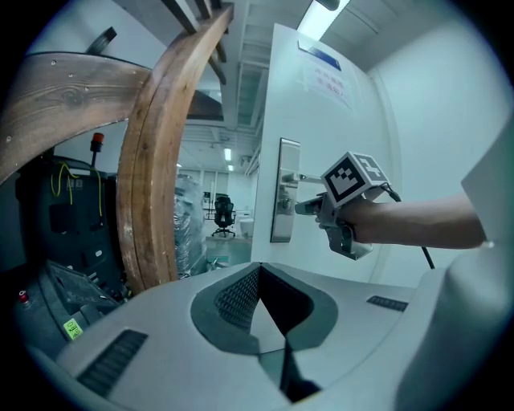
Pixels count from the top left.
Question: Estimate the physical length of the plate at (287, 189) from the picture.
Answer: 33 cm.

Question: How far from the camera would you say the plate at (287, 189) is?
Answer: 36 cm.

